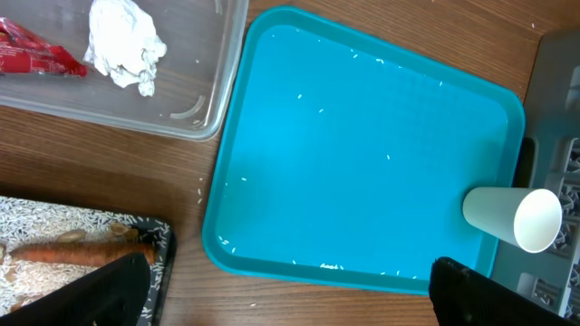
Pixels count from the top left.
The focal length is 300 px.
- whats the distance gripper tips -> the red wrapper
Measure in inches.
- 11.7 inches
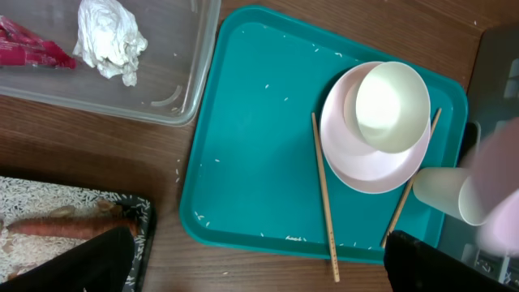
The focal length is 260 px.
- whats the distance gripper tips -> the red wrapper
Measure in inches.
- 11.8 inches
